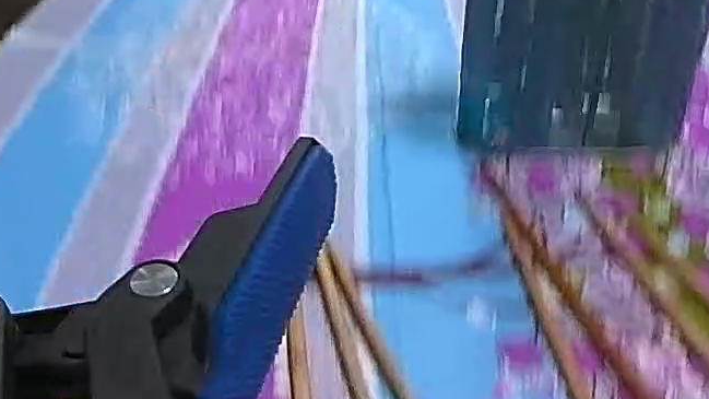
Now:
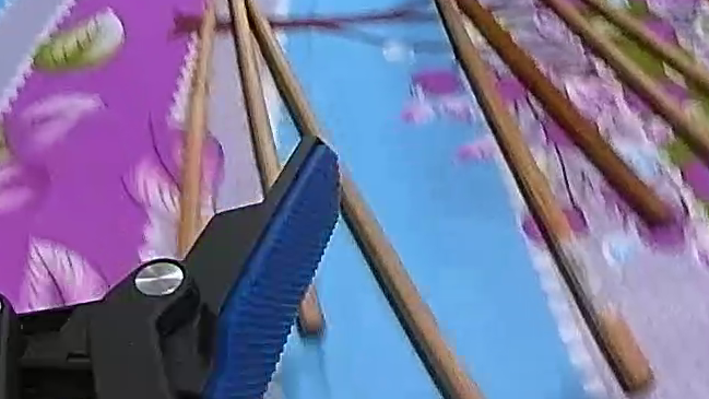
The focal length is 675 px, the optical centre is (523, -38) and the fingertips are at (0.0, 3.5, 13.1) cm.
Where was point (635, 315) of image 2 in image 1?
out of view
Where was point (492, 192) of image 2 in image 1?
out of view
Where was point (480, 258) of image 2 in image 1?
out of view
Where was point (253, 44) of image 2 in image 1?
[342, 306]
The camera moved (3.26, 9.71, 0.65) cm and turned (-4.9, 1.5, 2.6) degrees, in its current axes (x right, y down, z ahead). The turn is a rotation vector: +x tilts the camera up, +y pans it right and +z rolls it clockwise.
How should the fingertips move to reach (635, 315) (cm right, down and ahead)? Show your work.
In image 1: out of view, so can't triangulate
Depth by eye ≈ 16.2 cm
Right of the camera ≈ 3.0 cm
Down from the camera ≈ 9.5 cm
From the fingertips = (right, down, depth) - fingertips = (3.0, 9.5, 16.2) - (0.0, 3.5, 13.1) = (3.0, 6.0, 3.1) cm
Is that point where the fingertips would close? no
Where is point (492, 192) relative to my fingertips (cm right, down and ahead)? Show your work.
In image 1: out of view, so can't triangulate
Depth by eye ≈ 20.4 cm
Right of the camera ≈ -1.0 cm
Down from the camera ≈ 7.3 cm
From the fingertips = (right, down, depth) - fingertips = (-1.0, 7.3, 20.4) - (0.0, 3.5, 13.1) = (-1.0, 3.8, 7.3) cm
Is that point where the fingertips would close? no
